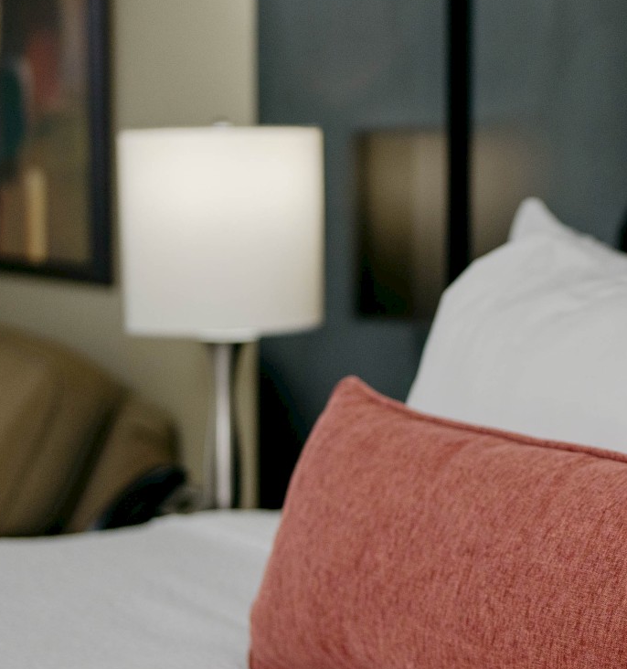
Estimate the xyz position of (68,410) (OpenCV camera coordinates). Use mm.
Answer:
(-424, 133, 2781)

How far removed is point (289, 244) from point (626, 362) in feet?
3.07

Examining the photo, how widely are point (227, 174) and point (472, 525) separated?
3.72 ft

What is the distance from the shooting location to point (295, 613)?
1393mm

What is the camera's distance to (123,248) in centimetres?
245

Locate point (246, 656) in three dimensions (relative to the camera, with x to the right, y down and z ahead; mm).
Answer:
(-66, 315, 1539)

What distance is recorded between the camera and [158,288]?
2336 mm

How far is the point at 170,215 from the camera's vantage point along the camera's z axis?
231 cm

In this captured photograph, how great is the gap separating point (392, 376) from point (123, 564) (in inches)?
26.5

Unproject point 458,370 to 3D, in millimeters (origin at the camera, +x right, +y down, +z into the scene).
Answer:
(155, 39, 1702)

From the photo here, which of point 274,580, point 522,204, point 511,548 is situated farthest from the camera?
point 522,204

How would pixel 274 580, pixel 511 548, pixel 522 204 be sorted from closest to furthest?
pixel 511 548, pixel 274 580, pixel 522 204

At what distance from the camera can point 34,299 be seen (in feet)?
11.1

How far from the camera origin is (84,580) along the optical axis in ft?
5.99

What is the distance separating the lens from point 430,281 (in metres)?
2.34

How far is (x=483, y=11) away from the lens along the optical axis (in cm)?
228

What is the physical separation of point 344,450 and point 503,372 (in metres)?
0.24

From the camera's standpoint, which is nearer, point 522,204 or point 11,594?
point 11,594

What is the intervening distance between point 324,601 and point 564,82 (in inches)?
40.1

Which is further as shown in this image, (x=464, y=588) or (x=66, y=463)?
(x=66, y=463)

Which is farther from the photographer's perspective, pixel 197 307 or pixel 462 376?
pixel 197 307

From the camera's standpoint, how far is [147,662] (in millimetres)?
1521

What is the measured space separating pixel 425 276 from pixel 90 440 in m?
0.79
